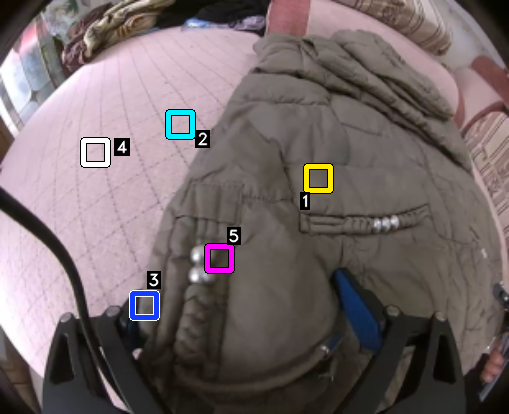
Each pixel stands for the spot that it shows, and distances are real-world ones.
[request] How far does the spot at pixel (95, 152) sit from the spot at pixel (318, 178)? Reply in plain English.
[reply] roughly 20.9 cm
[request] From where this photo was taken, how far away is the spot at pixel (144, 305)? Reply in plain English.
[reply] 6.9 cm from the camera.
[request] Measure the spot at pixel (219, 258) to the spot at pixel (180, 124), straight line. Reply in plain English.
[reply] It's about 15.1 cm.
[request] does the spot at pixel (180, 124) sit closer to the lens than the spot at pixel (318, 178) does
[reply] no
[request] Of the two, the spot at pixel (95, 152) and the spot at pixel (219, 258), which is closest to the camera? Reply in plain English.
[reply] Closer: the spot at pixel (219, 258)
